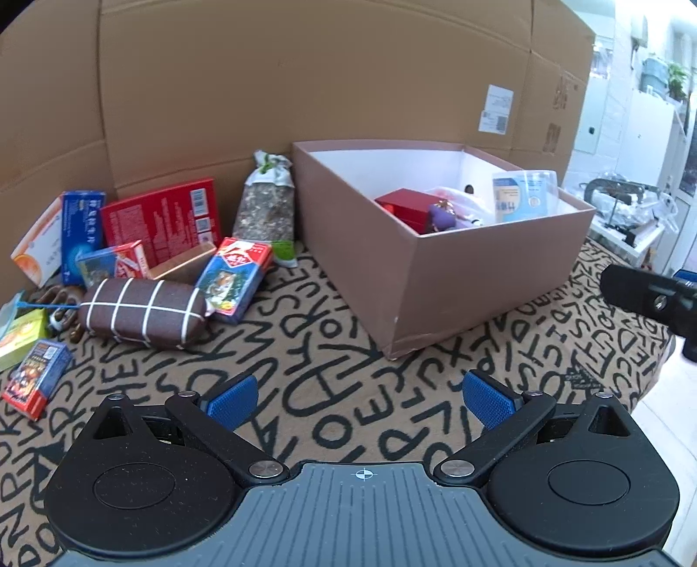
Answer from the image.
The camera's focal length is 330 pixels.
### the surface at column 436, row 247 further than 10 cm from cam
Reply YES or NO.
YES.

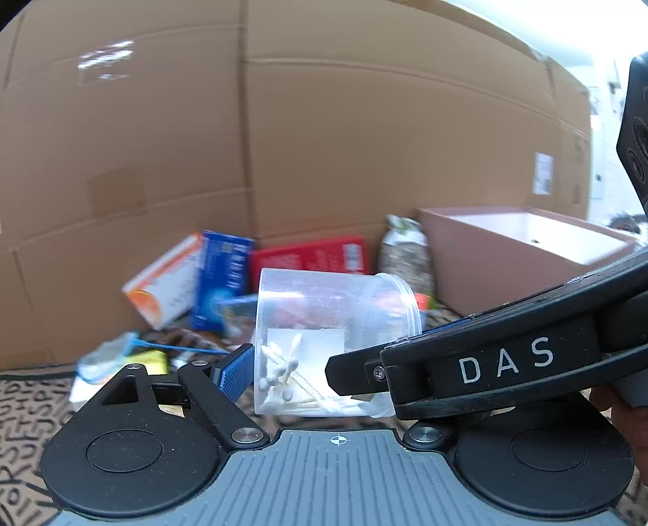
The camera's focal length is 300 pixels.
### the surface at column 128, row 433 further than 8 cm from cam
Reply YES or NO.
NO.

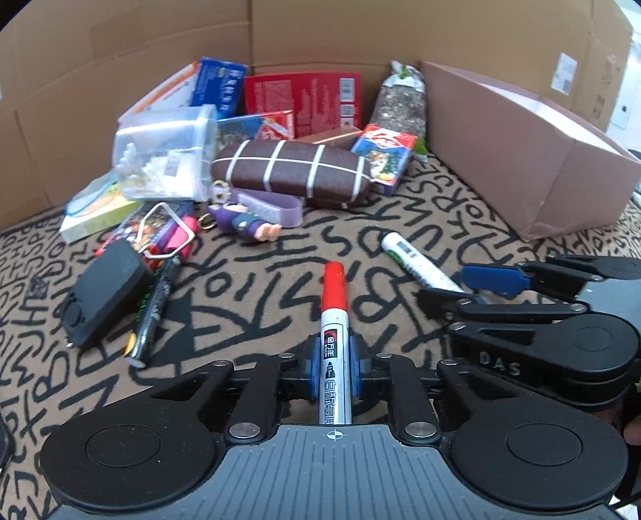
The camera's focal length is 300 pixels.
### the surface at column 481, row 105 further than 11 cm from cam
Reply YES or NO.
YES.

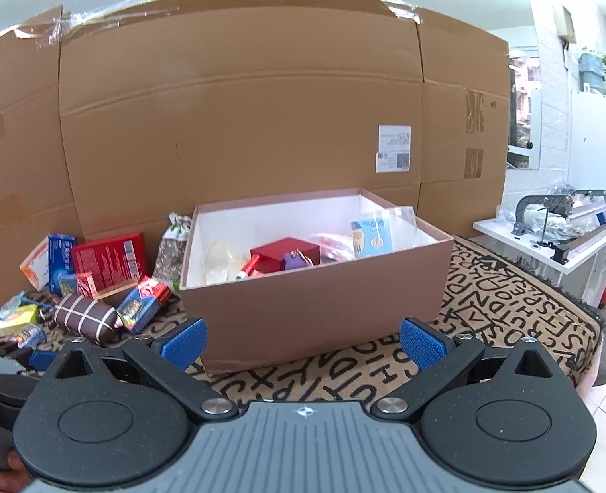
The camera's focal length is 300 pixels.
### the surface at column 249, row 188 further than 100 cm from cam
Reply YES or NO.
NO.

